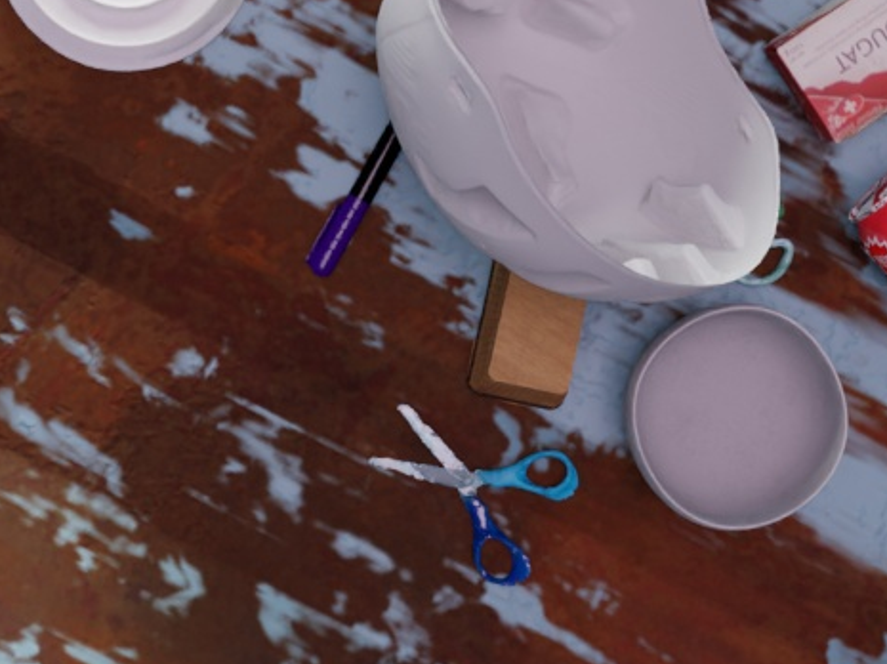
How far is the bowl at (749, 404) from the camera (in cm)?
106.6
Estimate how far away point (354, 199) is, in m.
1.069
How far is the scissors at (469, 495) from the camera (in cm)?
106.3
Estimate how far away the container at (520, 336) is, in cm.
105.8
